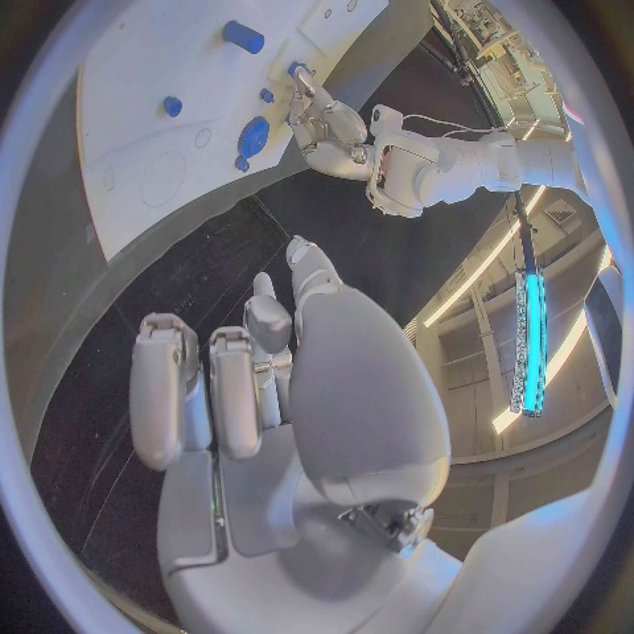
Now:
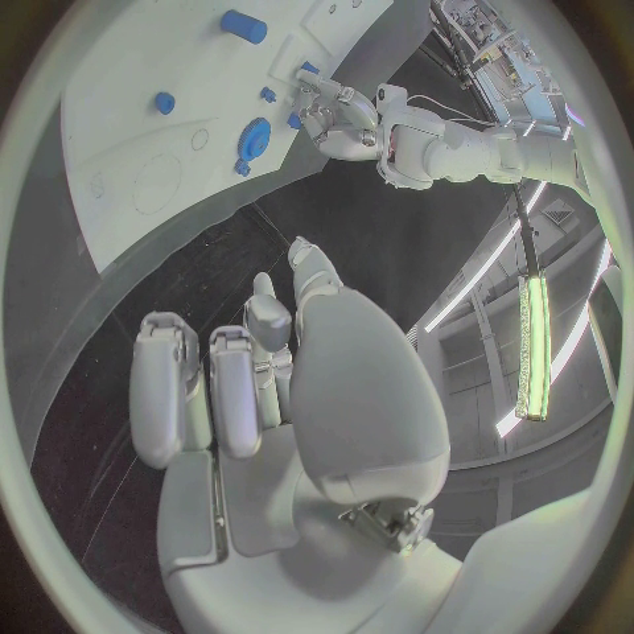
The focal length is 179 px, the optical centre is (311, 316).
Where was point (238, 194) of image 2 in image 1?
[238, 188]
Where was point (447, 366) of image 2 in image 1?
[445, 362]
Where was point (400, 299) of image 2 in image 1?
[398, 292]
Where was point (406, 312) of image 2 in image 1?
[404, 307]
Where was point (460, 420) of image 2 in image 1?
[457, 416]
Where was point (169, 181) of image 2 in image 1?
[175, 177]
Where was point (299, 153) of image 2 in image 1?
[297, 148]
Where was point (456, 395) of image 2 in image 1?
[454, 391]
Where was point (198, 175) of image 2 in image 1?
[201, 170]
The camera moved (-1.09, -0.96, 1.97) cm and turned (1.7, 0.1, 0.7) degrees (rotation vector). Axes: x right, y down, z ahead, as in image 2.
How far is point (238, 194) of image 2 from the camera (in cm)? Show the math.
In image 1: (238, 188)
Lens distortion: too large to triangulate
Depth ≈ 34.5 cm
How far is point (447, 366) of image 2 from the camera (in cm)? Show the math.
In image 1: (445, 362)
Lens distortion: too large to triangulate
Depth ≈ 227.5 cm
